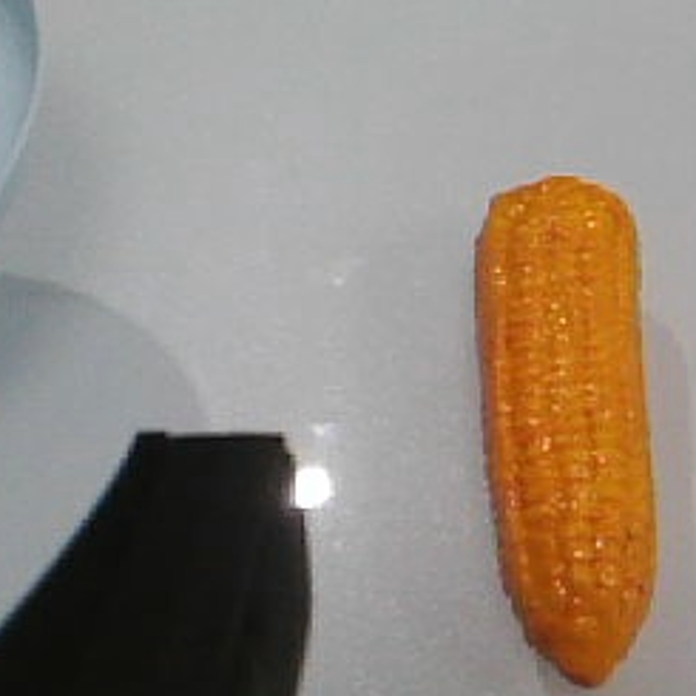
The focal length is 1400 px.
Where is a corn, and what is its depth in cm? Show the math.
Pixel: (558, 240)
Edge pixels: (550, 180), (583, 682)
Size in pixels = √((583 - 550)² + (682 - 180)²) = 503 px
True size ≈ 13.1 cm
Distance = focal length × true size / size in pixels = 1400 × 13.1 / 503 = 36.5 cm
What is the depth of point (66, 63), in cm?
50.8
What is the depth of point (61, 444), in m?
0.393
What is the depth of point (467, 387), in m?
0.396
